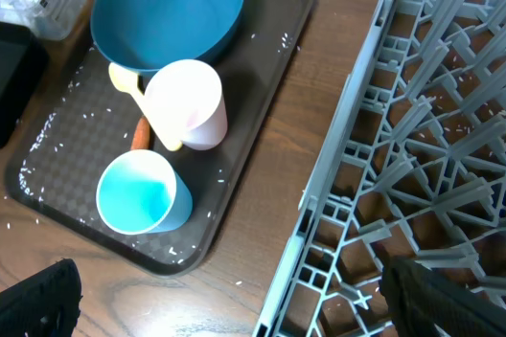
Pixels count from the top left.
- In the camera image, if the gripper moves a little to the left, is it moving toward or away from the pink cup near (185, 101)?
= toward
- Which side of the image, right or left, is nearer to the black tray near (63, 171)?
= left
- After mirroring the image left-to-right, which would appear higher, the light blue cup near (145, 200) or the pink cup near (185, 101)?
= the pink cup
- Taking x to grow rightward, would the offset dx = x_object - x_centre for the black tray near (63, 171) be positive or negative?
= negative
- If the gripper must move toward the pink cup near (185, 101), should it shift left or right in this view?
= left
